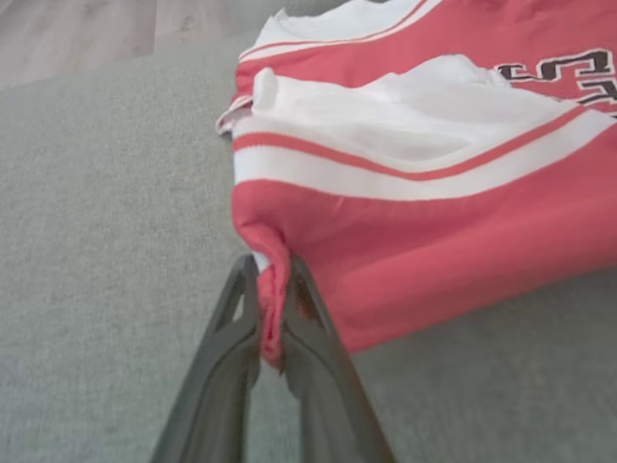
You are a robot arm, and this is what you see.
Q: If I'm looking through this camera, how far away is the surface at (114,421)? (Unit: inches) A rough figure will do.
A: It's roughly 5in from the lens.
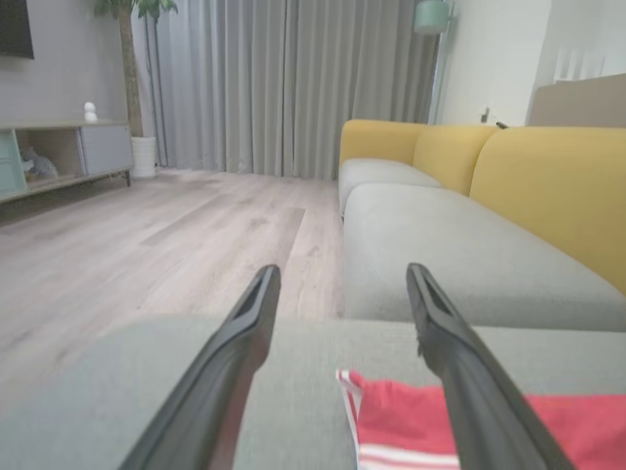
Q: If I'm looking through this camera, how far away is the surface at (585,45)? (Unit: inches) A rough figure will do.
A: It's roughly 57in from the lens.
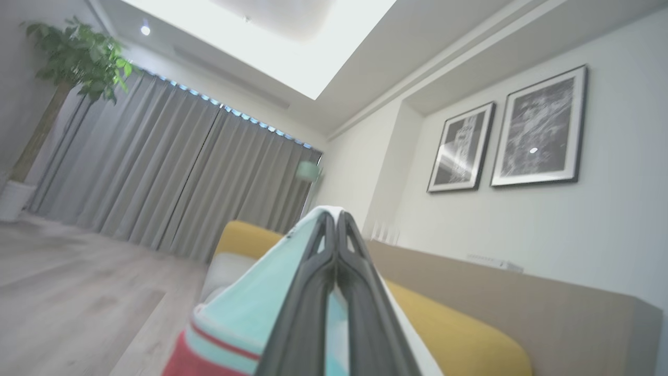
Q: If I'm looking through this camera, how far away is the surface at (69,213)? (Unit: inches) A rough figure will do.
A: It's roughly 107in from the lens.
